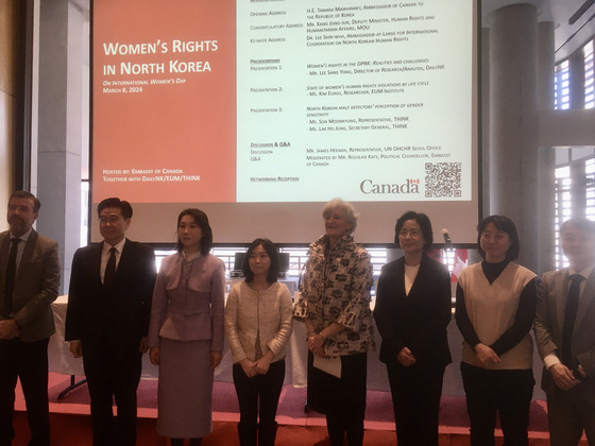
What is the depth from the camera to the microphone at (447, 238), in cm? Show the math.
Opposite edges: (445, 228), (449, 248)
Physical size across the line of sight ≈ 13.2 cm
Apparent size = √((449 - 445)² + (248 - 228)²) = 20 px
Focal length ≈ 440 px
Distance = focal length · physical size / apparent size = 440 · 13.2 / 20 = 290.4 cm
